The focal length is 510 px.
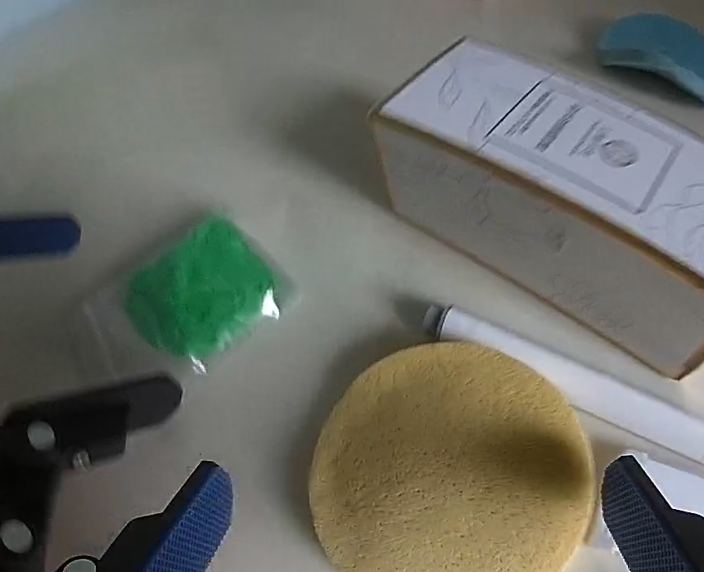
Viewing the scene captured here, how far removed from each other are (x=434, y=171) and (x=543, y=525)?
0.335ft

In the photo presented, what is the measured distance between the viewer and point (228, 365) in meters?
0.165

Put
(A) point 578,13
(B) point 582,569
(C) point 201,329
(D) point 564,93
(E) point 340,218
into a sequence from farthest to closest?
(A) point 578,13, (E) point 340,218, (C) point 201,329, (D) point 564,93, (B) point 582,569

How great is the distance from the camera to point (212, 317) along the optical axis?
16.4 cm

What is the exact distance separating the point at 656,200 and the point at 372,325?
0.308ft

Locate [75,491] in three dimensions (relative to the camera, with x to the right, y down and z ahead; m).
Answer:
(-0.105, 0.072, 0.154)

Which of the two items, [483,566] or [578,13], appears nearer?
[483,566]

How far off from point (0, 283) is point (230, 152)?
14.4 cm

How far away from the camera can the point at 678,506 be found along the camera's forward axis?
0.346 feet

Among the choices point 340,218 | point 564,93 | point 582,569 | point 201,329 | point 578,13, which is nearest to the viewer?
point 582,569

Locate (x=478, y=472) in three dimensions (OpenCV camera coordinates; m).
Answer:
(0.032, 0.048, 0.120)

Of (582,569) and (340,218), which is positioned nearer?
(582,569)

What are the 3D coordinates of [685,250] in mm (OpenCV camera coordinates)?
(76, -10, 98)

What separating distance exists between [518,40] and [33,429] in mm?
258

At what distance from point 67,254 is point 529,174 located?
0.207 m

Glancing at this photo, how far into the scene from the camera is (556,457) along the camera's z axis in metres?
0.117

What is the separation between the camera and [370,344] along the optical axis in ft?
0.518

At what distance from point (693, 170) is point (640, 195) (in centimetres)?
2.0

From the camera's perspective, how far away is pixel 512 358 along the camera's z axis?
0.133m

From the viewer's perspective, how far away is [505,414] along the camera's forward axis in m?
0.125

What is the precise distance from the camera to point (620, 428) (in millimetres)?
125

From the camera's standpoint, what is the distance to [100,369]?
0.178 m
